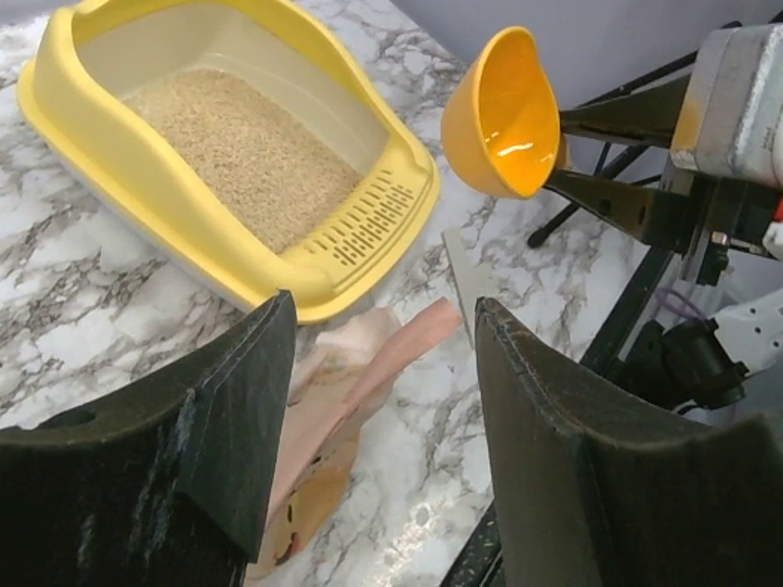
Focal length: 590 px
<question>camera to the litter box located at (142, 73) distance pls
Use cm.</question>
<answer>63.0</answer>
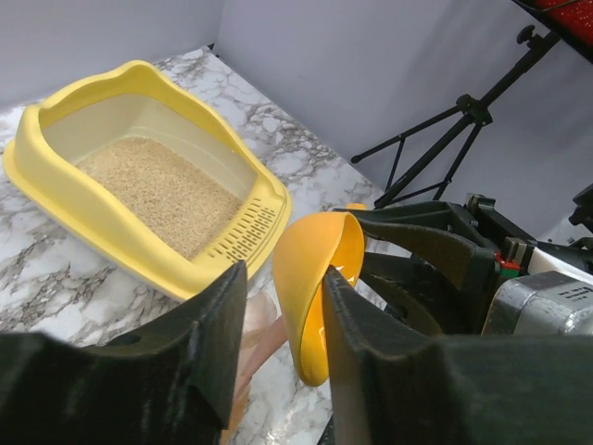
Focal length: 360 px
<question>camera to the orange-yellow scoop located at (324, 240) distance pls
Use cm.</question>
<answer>16.1</answer>
